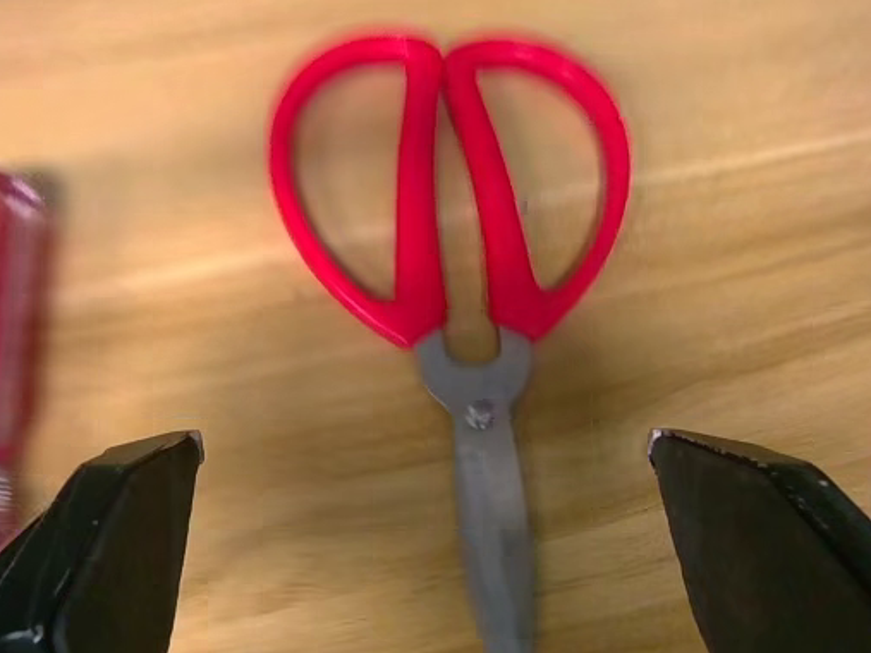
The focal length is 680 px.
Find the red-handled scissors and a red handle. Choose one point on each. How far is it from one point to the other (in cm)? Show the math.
Red-handled scissors: at (478, 396), depth ≈ 15.5 cm
Red handle: at (404, 318), depth ≈ 16.0 cm
Offset across the image ≈ 2.5 cm
Depth offset = 16.0 - 15.5 = 0.5 cm
Total distance = sqrt(offset across the image^2 + depth offset^2) = sqrt(2.5^2 + 0.5^2) = 2.5 cm
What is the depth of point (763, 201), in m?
0.17
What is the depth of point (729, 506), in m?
0.08
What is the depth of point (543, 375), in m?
0.16
